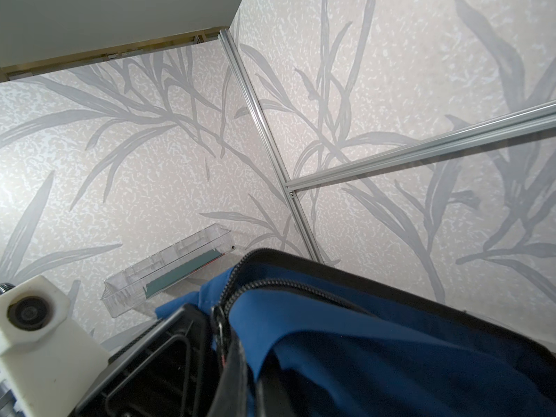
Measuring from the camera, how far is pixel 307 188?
84.4 cm

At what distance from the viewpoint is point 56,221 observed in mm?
537

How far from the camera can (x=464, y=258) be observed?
56.2 cm

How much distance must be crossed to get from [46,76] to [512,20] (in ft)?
3.098

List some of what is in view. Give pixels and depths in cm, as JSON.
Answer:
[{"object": "zipper slider", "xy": [219, 325], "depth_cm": 10.2}]

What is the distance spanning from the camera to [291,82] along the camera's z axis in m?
0.703

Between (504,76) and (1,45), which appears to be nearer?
(504,76)

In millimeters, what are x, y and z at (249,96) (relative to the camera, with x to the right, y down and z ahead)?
(-109, -374, 837)

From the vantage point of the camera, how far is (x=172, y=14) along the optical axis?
62.6cm

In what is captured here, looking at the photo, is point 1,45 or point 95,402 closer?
point 95,402

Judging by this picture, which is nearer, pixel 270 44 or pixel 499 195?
pixel 499 195

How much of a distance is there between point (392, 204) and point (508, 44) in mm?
327

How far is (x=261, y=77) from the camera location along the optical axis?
78.2 centimetres

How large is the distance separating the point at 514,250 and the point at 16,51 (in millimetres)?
1152

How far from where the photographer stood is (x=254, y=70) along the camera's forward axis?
31.21 inches

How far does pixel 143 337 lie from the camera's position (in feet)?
0.372

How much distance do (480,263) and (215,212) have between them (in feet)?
2.190

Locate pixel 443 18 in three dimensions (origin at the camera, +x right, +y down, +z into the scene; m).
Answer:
(0.264, -0.290, 0.425)
